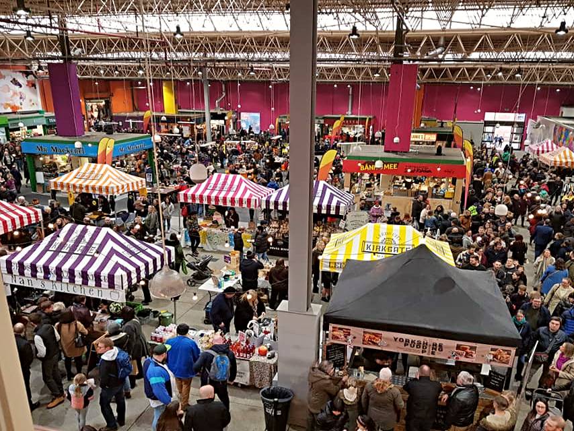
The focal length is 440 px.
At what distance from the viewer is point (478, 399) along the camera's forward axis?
486 centimetres

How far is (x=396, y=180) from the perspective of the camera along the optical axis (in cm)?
1667

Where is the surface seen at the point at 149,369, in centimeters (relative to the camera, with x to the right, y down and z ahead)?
(-155, 174, 504)

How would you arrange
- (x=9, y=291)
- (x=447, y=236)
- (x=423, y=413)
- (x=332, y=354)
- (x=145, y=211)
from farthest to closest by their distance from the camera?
(x=145, y=211) → (x=447, y=236) → (x=9, y=291) → (x=332, y=354) → (x=423, y=413)

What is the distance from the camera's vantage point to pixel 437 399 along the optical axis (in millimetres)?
4860

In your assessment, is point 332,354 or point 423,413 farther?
point 332,354

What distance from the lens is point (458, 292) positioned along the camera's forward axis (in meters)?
5.44

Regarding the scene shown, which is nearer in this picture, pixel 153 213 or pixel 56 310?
pixel 56 310

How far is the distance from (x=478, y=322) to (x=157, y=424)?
12.3ft

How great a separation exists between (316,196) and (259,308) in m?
3.89

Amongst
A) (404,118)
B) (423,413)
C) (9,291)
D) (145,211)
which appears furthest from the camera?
(404,118)

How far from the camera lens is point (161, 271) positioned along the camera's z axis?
16.1 ft

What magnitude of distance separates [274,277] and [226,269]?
1.44 meters

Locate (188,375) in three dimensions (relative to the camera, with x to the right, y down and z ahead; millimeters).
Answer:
(-1247, 2020, 5628)

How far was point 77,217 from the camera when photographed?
11908 mm

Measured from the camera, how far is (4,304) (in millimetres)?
799

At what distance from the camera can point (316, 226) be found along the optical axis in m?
11.2

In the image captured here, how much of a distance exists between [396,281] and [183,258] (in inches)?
215

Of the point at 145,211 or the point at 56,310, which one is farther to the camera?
the point at 145,211

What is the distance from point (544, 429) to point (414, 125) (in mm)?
22444

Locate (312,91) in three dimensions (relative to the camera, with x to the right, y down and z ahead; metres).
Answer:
(0.28, -1.33, 4.73)

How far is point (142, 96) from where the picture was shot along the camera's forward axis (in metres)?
37.9

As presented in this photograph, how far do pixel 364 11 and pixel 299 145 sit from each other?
11.3 metres
